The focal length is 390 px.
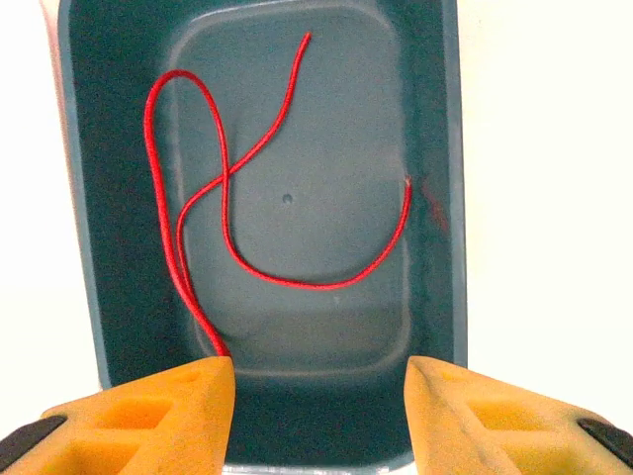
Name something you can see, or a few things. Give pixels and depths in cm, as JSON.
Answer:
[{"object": "teal tray", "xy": [438, 148], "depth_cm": 16.1}]

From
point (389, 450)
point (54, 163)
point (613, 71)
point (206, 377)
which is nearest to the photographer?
point (206, 377)

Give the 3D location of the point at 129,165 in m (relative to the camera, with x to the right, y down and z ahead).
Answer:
(-0.095, -0.037, 0.198)

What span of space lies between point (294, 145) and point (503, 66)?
0.383 ft

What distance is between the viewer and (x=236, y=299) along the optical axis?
230mm

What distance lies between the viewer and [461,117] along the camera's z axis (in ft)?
0.47

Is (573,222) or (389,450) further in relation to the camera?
(573,222)

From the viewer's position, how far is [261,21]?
0.690 ft

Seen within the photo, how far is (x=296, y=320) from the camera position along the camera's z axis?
227 mm

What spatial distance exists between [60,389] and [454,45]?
0.30 m

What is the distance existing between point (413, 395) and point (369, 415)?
123mm

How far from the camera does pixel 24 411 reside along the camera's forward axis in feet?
0.87

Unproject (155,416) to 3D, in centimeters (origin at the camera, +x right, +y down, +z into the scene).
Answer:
(-3.0, 3.4, 7.3)

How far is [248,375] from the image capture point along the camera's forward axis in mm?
234

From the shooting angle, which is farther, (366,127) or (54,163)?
(54,163)

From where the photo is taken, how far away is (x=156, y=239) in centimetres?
21.8

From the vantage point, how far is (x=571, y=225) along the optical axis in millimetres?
202

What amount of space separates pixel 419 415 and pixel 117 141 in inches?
7.16
